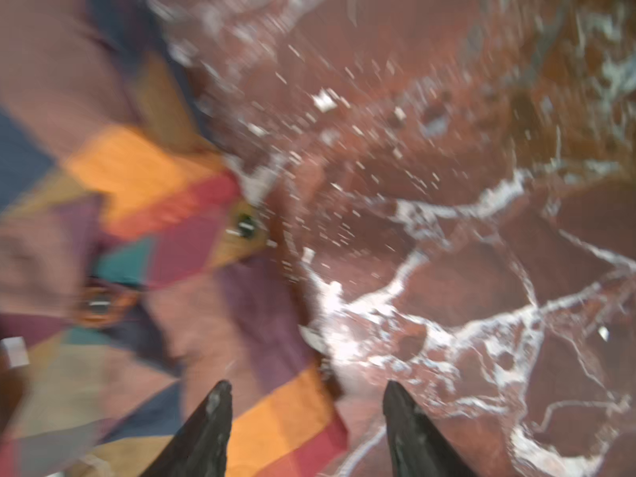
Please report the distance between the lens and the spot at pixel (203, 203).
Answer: 142 millimeters
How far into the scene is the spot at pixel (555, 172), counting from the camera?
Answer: 187 millimeters
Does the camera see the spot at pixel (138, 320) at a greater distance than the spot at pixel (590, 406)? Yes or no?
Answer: no
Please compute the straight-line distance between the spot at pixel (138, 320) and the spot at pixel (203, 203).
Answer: 74 millimeters
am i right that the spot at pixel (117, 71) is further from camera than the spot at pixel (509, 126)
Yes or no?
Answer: no
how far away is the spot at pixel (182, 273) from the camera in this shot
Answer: 143 millimeters
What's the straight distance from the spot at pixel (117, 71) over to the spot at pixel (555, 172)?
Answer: 264 millimeters
